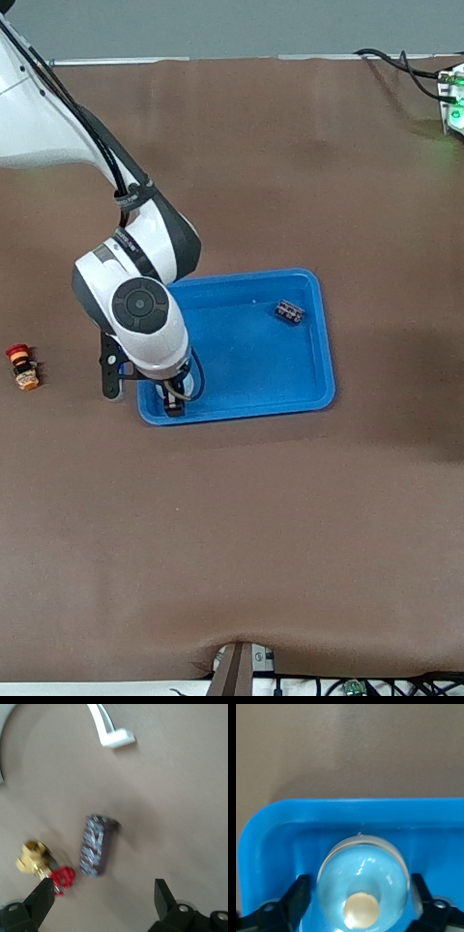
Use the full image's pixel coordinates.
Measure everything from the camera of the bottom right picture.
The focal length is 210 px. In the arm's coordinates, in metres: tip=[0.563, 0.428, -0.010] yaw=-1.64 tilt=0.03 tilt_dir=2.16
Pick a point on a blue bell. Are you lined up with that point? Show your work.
Blue bell: pixel (362, 886)
Where the gripper would land: (360, 880)
Offset right in the picture ≈ 0.005 m
Offset up in the picture ≈ 0.019 m (measured parallel to the ground, though from here the point appears below the landing spot)
Picture right, in the arm's axes = (cos(yaw), sin(yaw)) = (cos(-1.64), sin(-1.64)) = (-0.069, -0.998)
Picture up, in the arm's axes = (-sin(yaw), cos(yaw)) = (0.998, -0.069)
Move = offset right * picture right + offset up * picture up = 0.005 * (-0.069, -0.998) + 0.019 * (0.998, -0.069) = (0.019, -0.006) m
Goal = tip + move = (0.563, 0.428) + (0.019, -0.006) = (0.582, 0.422) m
Length of the move = sqrt(0.019^2 + (-0.006)^2) = 0.01992 m
Lined up (within 0.02 m)? 0.01992 < 0.02, so yes
